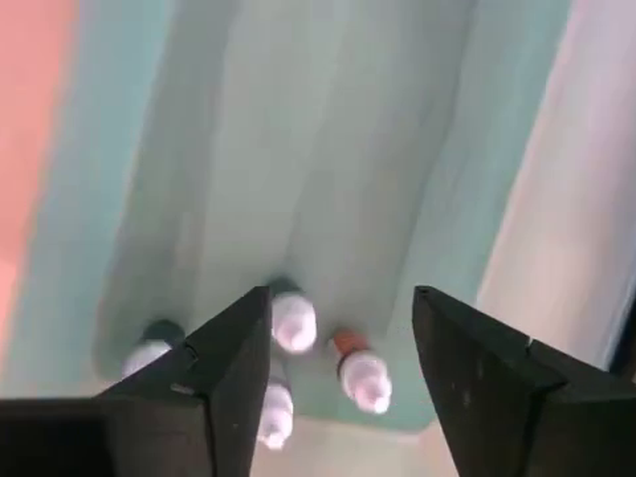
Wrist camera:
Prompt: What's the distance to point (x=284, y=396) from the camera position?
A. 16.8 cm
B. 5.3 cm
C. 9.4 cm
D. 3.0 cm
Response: A

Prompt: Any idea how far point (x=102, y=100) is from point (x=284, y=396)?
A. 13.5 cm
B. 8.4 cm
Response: A

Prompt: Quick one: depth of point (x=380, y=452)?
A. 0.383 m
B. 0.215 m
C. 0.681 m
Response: B

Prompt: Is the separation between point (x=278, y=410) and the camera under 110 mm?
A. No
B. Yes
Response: A

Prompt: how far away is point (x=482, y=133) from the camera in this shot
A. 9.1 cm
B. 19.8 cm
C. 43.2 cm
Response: B

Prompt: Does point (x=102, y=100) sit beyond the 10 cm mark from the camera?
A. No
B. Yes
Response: B

